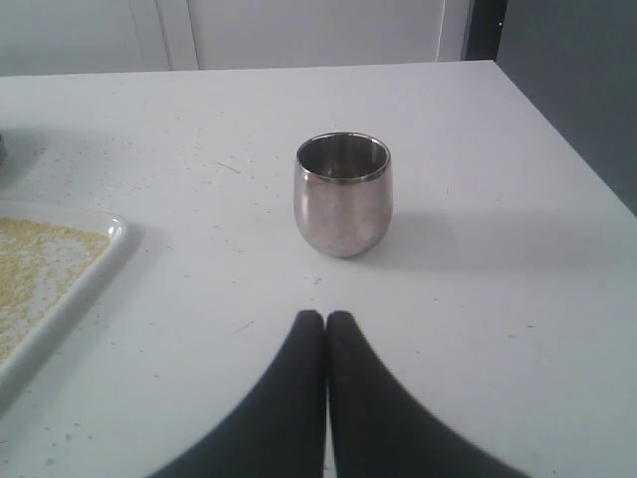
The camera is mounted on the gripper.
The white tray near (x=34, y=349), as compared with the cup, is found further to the left in the image.
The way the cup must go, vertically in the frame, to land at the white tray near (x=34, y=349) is down.
